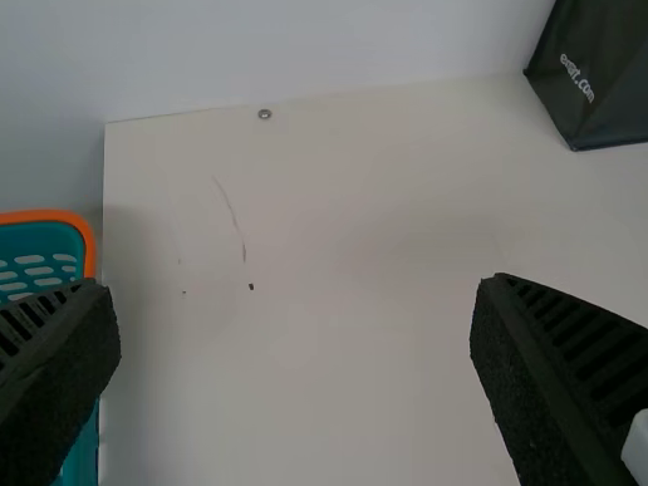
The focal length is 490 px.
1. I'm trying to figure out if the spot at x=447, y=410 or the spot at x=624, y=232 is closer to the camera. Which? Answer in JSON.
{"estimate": "spot at x=447, y=410"}
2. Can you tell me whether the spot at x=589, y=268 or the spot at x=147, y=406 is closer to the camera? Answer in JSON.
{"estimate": "spot at x=147, y=406"}
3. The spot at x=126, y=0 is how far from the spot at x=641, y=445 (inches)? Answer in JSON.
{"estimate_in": 18.6}
